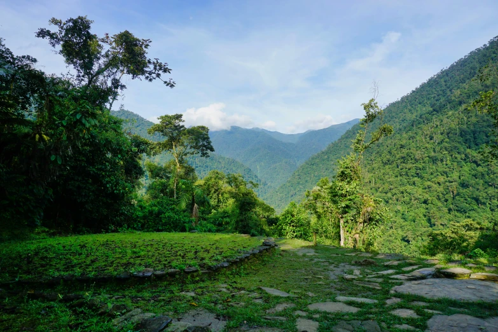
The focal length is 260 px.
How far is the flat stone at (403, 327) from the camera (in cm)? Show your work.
Endpoints: (392, 326), (416, 328)
Actual size ≈ 25.6 cm
Size in pixels = √((416 − 392)² + (328 − 326)²) = 24 px
Distance from the camera = focal length × actual size ÷ size in pixels = 260 × 25.6 ÷ 24 = 277.3 cm
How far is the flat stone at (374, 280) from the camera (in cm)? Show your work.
Endpoints: (364, 279), (383, 280)
Actual size ≈ 38.2 cm
Size in pixels = √((383 − 364)² + (280 − 279)²) = 19 px
Distance from the camera = focal length × actual size ÷ size in pixels = 260 × 38.2 ÷ 19 = 522.7 cm
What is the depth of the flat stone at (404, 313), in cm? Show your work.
Endpoints: (390, 312), (416, 313)
Actual size ≈ 32.4 cm
Size in pixels = √((416 − 390)² + (313 − 312)²) = 26 px
Distance from the camera = focal length × actual size ÷ size in pixels = 260 × 32.4 ÷ 26 = 324.0 cm
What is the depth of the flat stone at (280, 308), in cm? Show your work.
Endpoints: (266, 312), (292, 303)
Actual size ≈ 36.2 cm
Size in pixels = √((292 − 266)² + (312 − 303)²) = 28 px
Distance from the camera = focal length × actual size ÷ size in pixels = 260 × 36.2 ÷ 28 = 336.1 cm
